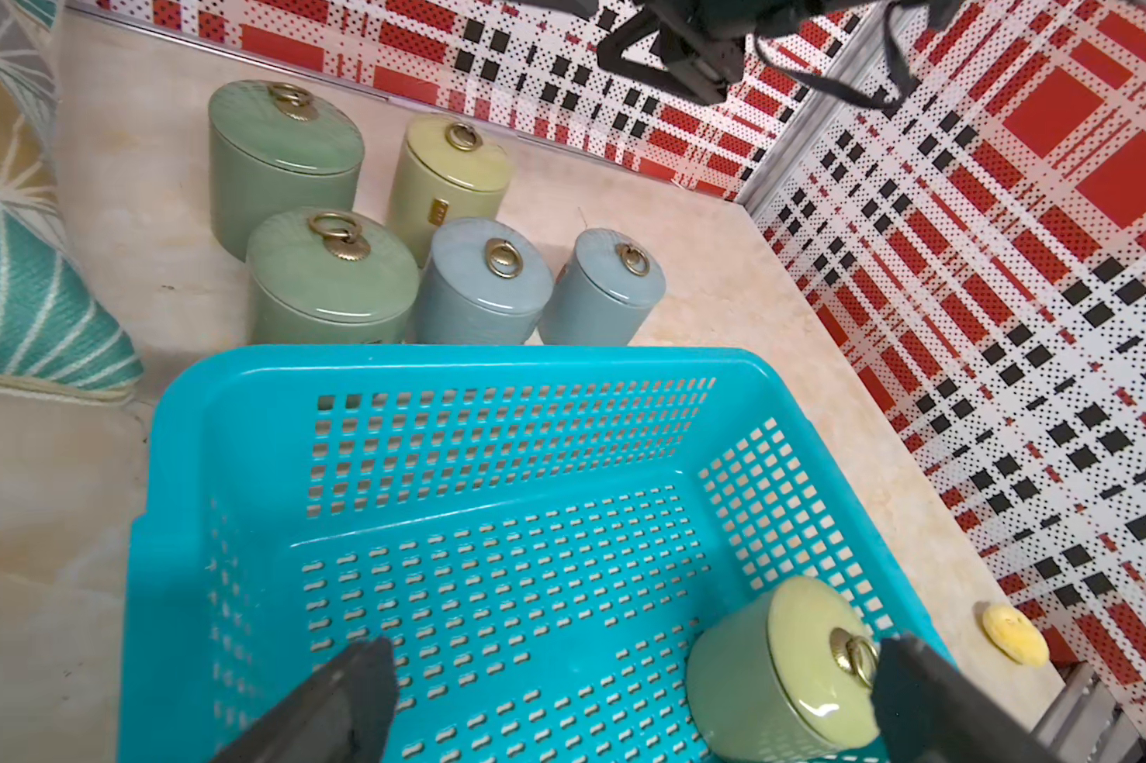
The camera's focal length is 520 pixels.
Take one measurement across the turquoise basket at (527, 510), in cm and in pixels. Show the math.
Physical size ~ 37.3 cm
Edge pixels: (127, 592), (916, 598)
Apparent size = sqrt((916 - 127)**2 + (598 - 592)**2) = 789 px
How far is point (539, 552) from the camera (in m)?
0.333
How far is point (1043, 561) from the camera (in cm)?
62.7
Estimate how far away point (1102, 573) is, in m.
0.585
